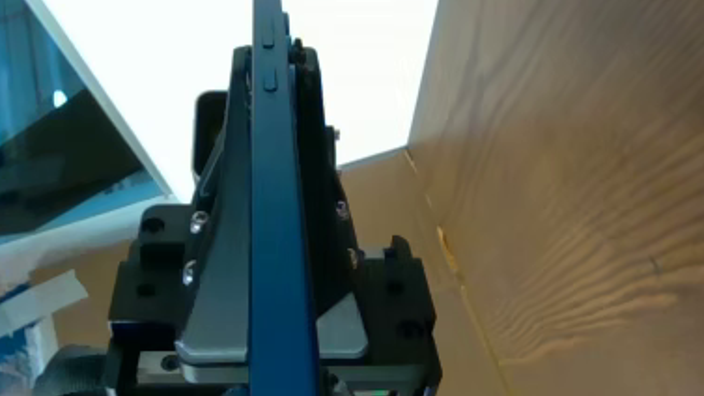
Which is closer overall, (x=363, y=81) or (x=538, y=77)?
(x=538, y=77)

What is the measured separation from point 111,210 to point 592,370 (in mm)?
647

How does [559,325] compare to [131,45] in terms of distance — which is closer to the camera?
[131,45]

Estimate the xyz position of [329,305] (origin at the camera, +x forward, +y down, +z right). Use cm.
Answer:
(15.0, 2.6, -0.6)

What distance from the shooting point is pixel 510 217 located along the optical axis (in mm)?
629

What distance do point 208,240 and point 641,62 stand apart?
31.0 cm

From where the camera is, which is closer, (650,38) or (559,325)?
(650,38)

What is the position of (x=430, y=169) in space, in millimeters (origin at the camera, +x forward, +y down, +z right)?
(850, -39, 103)

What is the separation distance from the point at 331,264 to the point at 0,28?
1.612ft

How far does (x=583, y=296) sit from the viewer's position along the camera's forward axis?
528 mm

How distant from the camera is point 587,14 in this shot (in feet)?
1.334

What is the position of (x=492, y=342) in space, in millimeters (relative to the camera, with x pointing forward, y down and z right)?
(811, 188, 178)

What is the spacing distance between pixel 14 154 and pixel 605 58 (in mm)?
615

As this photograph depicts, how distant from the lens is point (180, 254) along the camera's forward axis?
18.7 cm

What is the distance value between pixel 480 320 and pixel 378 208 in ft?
0.694

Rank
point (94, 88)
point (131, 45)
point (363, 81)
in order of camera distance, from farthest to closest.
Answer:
point (363, 81)
point (94, 88)
point (131, 45)

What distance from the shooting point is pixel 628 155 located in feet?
1.346

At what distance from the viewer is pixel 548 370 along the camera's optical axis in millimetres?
651

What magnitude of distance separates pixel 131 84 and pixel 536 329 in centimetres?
48.5

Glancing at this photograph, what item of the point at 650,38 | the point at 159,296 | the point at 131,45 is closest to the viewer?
the point at 159,296

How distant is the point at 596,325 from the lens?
0.522 m

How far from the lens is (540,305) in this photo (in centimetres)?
62.2

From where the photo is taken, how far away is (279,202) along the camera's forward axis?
10.4 centimetres
